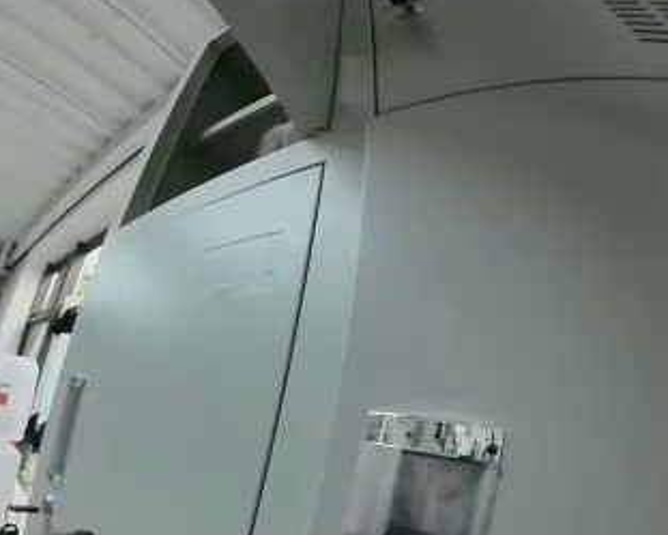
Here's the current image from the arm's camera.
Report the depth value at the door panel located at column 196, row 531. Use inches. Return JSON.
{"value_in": 4.2}
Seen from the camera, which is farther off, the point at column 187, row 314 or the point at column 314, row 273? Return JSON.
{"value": "point at column 187, row 314"}
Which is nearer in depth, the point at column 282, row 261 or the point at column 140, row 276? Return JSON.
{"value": "point at column 282, row 261"}
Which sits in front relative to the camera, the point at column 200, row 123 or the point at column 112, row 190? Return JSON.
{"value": "point at column 200, row 123"}
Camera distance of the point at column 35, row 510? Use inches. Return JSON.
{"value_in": 5.5}
